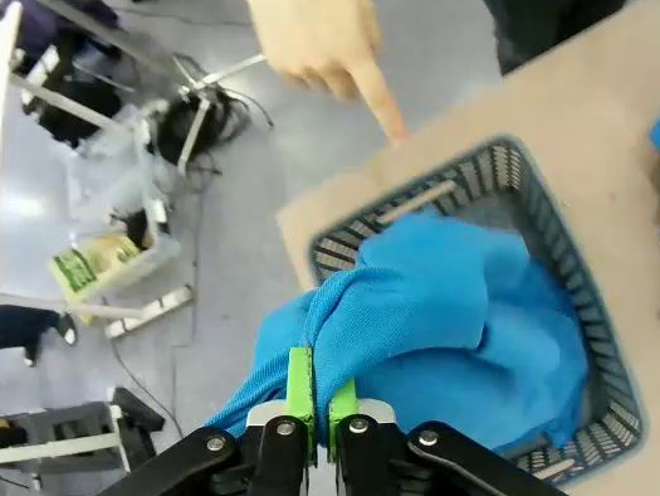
[request] Does pixel column 604, row 277 fall at a range of less than 1000 millimeters from the camera?
[reply] Yes
[request] Does pixel column 594, row 348 fall at a range of less than 200 millimeters from the camera?
[reply] No
[request] Does pixel column 15, row 275 fall at a range of less than 1000 millimeters from the camera?
[reply] No
[request] Does pixel column 597, row 212 fall at a range of less than 810 millimeters from the camera?
[reply] Yes
